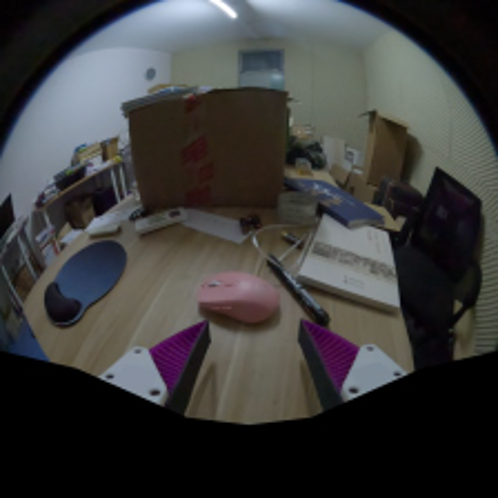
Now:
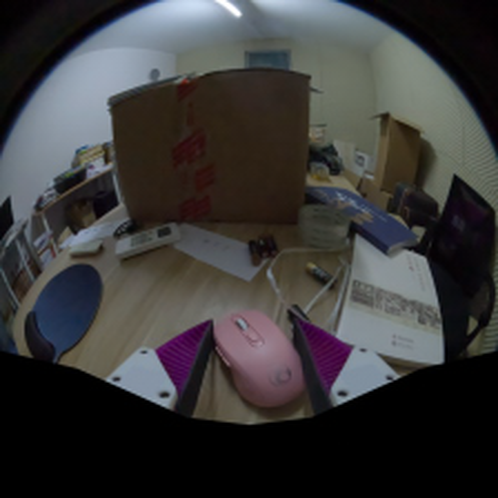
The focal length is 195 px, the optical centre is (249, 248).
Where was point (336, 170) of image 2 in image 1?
[320, 165]
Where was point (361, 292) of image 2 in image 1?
[320, 248]
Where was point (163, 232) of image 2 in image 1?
[174, 213]
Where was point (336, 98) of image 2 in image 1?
[327, 96]
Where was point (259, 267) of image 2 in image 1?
[246, 235]
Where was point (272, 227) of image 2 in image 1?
[258, 210]
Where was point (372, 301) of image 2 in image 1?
[328, 254]
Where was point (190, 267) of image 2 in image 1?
[196, 236]
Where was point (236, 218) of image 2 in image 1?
[230, 204]
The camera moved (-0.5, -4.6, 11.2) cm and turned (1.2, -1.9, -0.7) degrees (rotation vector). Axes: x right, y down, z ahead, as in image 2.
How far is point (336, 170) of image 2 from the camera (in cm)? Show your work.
In image 1: (320, 165)
Lens distortion: too large to triangulate
Estimated depth ≈ 83.5 cm
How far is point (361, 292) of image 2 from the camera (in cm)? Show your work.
In image 1: (320, 248)
Lens distortion: too large to triangulate
Estimated depth ≈ 21.5 cm
